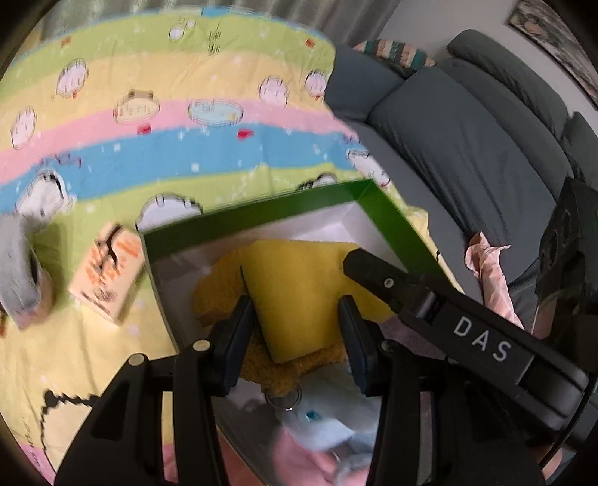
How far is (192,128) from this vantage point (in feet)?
0.938

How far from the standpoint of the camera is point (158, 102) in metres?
0.303

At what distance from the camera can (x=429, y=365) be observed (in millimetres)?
67

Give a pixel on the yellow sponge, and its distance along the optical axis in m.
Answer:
(307, 295), 0.116 m

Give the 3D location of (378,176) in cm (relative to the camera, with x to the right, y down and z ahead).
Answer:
(15.7, -13.8, 42.6)

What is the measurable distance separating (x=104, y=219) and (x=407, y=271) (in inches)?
12.20

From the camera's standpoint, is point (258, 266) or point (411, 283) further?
point (258, 266)

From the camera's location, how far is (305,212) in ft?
0.641

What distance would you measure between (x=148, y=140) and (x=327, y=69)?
18.63 inches

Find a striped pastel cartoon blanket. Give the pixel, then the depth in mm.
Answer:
(157,123), 270 mm

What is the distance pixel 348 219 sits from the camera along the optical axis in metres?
0.250

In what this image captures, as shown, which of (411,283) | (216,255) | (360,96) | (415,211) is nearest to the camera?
(411,283)

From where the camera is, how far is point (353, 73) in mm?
537

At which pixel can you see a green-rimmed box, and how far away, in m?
(261, 215), 0.162 m

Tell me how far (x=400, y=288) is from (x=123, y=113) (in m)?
0.463

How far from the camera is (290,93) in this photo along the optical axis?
0.455 metres

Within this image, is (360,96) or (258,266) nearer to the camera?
(258,266)

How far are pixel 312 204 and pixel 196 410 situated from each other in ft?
0.560

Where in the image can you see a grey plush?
(16, 269)

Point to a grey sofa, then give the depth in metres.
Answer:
(467,123), 0.471 metres

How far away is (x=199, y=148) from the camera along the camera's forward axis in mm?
270

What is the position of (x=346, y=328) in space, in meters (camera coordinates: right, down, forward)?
(0.021, 0.037, 0.098)

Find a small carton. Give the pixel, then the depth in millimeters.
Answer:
(108, 282), 125 millimeters
